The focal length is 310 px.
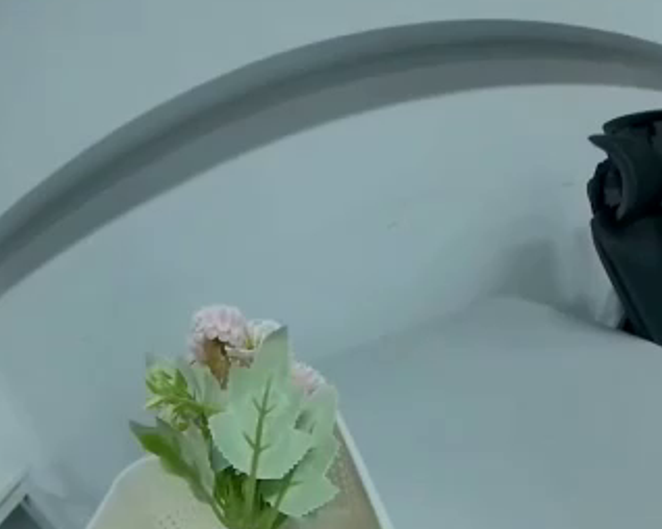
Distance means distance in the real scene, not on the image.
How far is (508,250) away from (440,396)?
71.7 centimetres

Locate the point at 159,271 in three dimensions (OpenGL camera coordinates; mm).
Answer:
(-489, 2, -841)

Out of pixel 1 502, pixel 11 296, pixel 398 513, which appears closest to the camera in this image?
pixel 398 513

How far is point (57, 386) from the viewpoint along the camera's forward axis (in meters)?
0.758

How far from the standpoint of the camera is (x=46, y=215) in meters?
0.756

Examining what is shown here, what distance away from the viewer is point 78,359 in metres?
0.779

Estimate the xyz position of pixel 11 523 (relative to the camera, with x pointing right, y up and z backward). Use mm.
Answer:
(-1252, -945, -531)

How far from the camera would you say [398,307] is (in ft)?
3.205

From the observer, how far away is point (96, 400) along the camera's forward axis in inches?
31.07

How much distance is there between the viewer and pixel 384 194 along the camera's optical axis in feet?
3.147

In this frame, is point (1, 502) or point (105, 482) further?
point (105, 482)

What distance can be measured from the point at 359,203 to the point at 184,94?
20.89 inches

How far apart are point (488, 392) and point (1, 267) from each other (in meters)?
1.381

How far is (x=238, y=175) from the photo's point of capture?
883 millimetres

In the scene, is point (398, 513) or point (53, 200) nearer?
point (398, 513)

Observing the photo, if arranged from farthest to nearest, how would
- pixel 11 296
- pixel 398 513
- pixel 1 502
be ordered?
pixel 11 296
pixel 1 502
pixel 398 513

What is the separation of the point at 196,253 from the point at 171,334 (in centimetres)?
25.8

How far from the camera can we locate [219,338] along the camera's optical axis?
164 millimetres

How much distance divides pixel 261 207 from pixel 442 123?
591mm

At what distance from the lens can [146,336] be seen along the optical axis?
0.831m

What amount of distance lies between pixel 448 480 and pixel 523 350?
347mm

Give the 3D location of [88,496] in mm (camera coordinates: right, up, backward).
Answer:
(-950, -878, -765)

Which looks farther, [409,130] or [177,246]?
[409,130]
